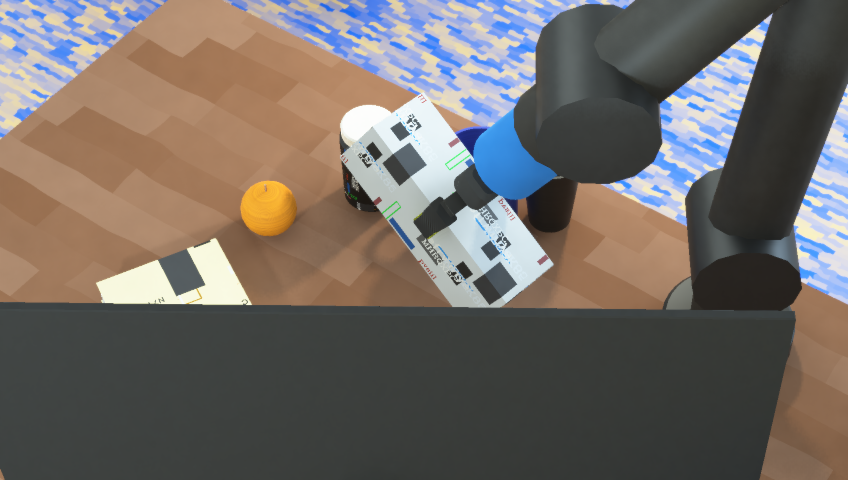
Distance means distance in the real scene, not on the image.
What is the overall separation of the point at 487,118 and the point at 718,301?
1660 mm

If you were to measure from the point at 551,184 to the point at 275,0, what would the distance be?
181.7 centimetres

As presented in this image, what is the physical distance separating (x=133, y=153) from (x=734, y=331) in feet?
3.229

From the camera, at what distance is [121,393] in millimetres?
1221

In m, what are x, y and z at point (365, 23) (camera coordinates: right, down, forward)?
(-0.120, -0.445, 3.415)

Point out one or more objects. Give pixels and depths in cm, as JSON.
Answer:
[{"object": "box", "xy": [426, 172], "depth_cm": 156.4}]

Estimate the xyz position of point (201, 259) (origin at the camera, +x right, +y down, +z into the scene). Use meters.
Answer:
(-0.239, 0.021, 1.787)

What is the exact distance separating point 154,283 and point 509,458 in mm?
623

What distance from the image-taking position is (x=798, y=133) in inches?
56.94

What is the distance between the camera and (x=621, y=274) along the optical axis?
1.796 m

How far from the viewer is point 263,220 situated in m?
1.808

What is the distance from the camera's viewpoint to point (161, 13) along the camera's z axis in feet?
6.872

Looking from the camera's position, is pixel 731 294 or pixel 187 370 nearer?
pixel 187 370

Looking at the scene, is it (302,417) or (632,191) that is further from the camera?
(632,191)

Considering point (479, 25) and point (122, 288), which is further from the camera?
point (479, 25)

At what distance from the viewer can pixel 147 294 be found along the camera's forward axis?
5.765 feet

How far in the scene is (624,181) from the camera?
3.107 m

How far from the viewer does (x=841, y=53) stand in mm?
1377
